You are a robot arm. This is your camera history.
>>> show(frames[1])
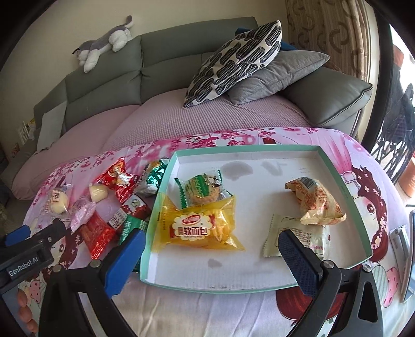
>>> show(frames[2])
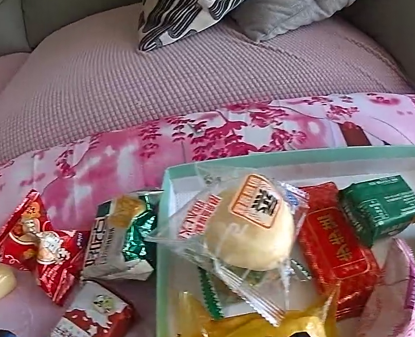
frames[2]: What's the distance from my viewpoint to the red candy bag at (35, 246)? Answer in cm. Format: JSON {"estimate_cm": 21.1}
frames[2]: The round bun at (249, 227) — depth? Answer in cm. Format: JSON {"estimate_cm": 16.4}
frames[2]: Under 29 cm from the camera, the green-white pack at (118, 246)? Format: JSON {"estimate": true}
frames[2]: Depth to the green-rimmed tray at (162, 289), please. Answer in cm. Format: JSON {"estimate_cm": 18.8}
